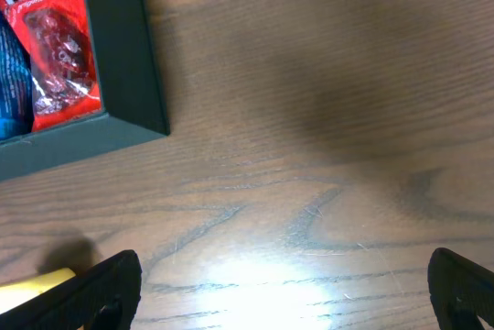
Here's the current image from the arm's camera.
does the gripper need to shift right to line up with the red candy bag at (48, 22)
No
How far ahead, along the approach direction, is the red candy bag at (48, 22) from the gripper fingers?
Roughly 17.9 cm ahead of the tips.
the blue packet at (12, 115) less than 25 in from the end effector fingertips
Yes
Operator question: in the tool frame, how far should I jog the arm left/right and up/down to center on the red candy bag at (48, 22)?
Move 18.1 cm to the left and 7.6 cm up.
